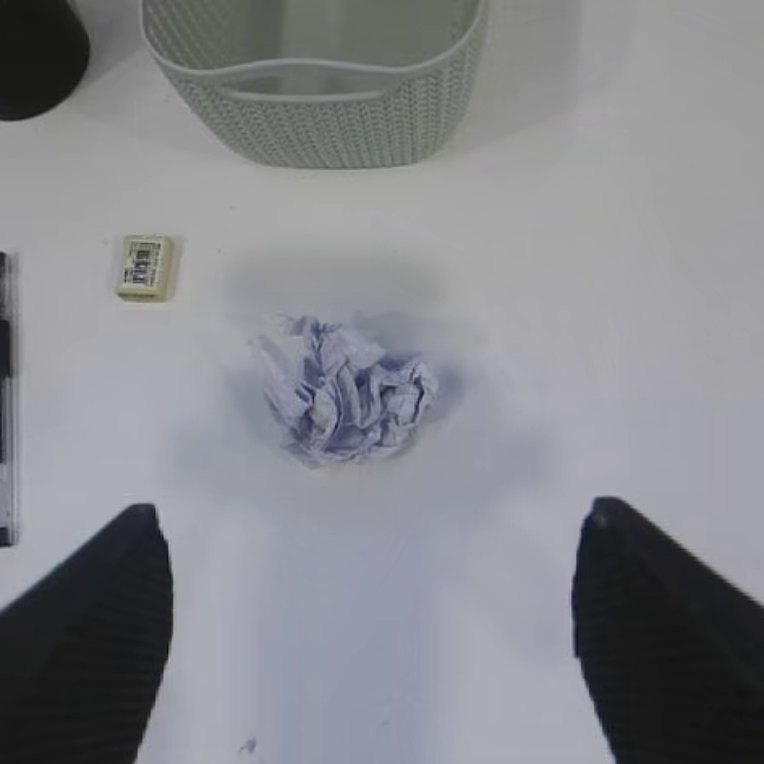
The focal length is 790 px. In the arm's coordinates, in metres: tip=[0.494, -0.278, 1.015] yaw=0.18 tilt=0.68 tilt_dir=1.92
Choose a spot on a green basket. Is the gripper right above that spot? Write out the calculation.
Green basket: at (314, 99)
Spot straight below the gripper: (425, 542)
Offset right in the image ≈ -0.040 m
Offset up in the image ≈ 0.181 m
Image right, in the arm's axes = (cos(yaw), sin(yaw)) = (cos(0.18), sin(0.18)) = (0.984, 0.179)
Image up, in the arm's axes = (-sin(yaw), cos(yaw)) = (-0.179, 0.984)
Move = offset right * image right + offset up * image up = -0.040 * (0.984, 0.179) + 0.181 * (-0.179, 0.984) = (-0.072, 0.171) m
New position = tip + move = (0.494, -0.278) + (-0.072, 0.171) = (0.422, -0.107) m
Distance to move = sqrt((-0.072)^2 + 0.171^2) = 0.186 m
Lined up (within 0.02 m)? 0.186 >= 0.02, so no
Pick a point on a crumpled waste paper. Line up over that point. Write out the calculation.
Crumpled waste paper: at (345, 392)
Spot straight below the gripper: (425, 542)
Offset right in the image ≈ -0.031 m
Offset up in the image ≈ 0.059 m
Image right, in the arm's axes = (cos(yaw), sin(yaw)) = (cos(0.18), sin(0.18)) = (0.984, 0.179)
Image up, in the arm's axes = (-sin(yaw), cos(yaw)) = (-0.179, 0.984)
Move = offset right * image right + offset up * image up = -0.031 * (0.984, 0.179) + 0.059 * (-0.179, 0.984) = (-0.041, 0.053) m
New position = tip + move = (0.494, -0.278) + (-0.041, 0.053) = (0.453, -0.225) m
Distance to move = sqrt((-0.041)^2 + 0.053^2) = 0.067 m
Lined up before the move (within 0.02 m)? 0.067 >= 0.02, so no
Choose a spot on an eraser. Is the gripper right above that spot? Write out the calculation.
Eraser: at (143, 267)
Spot straight below the gripper: (425, 542)
Offset right in the image ≈ -0.136 m
Offset up in the image ≈ 0.134 m
Image right, in the arm's axes = (cos(yaw), sin(yaw)) = (cos(0.18), sin(0.18)) = (0.984, 0.179)
Image up, in the arm's axes = (-sin(yaw), cos(yaw)) = (-0.179, 0.984)
Move = offset right * image right + offset up * image up = -0.136 * (0.984, 0.179) + 0.134 * (-0.179, 0.984) = (-0.158, 0.108) m
New position = tip + move = (0.494, -0.278) + (-0.158, 0.108) = (0.336, -0.170) m
Distance to move = sqrt((-0.158)^2 + 0.108^2) = 0.191 m
Lined up (within 0.02 m)? 0.191 >= 0.02, so no
